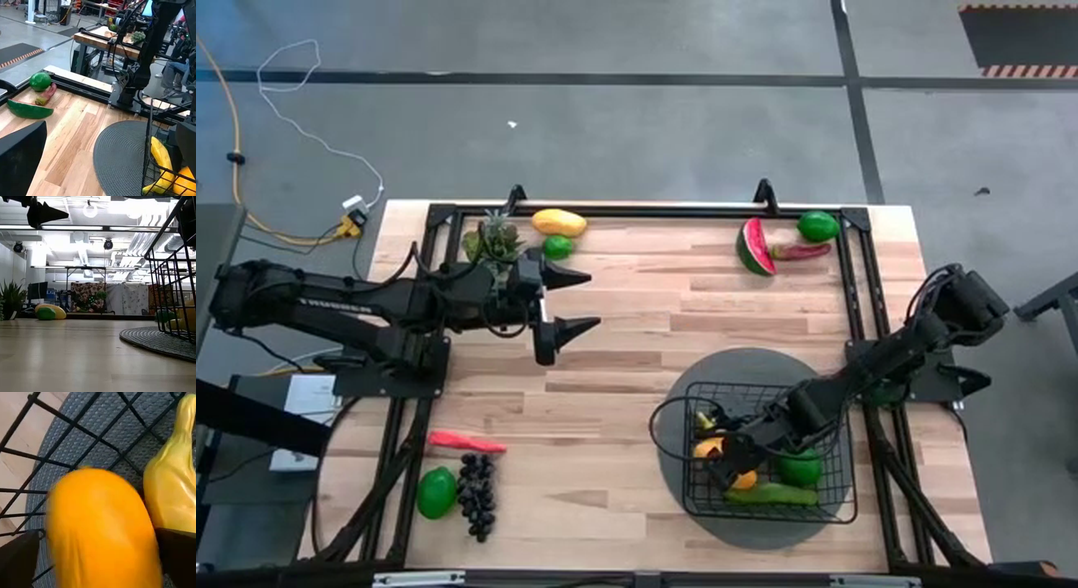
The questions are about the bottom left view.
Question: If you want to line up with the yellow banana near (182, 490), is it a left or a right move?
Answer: right

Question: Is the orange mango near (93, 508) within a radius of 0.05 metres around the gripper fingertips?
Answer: yes

